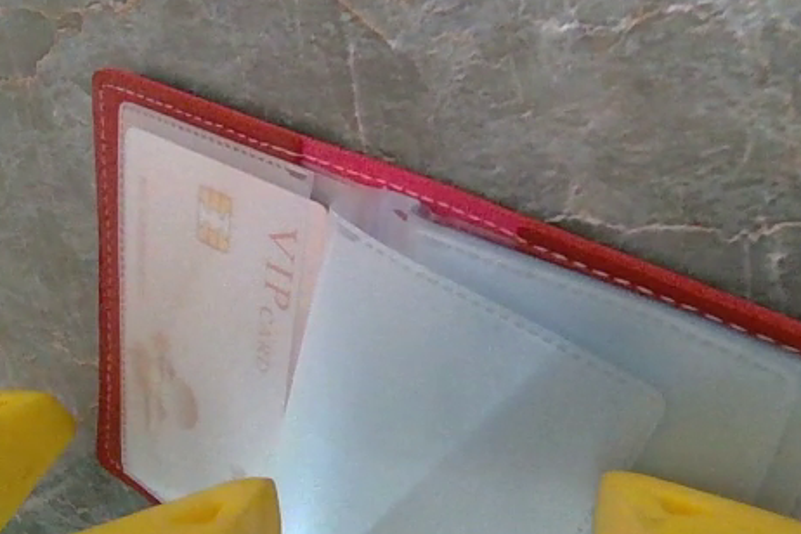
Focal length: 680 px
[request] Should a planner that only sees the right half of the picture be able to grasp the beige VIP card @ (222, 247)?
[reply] no
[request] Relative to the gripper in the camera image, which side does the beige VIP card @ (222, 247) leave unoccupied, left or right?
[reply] right
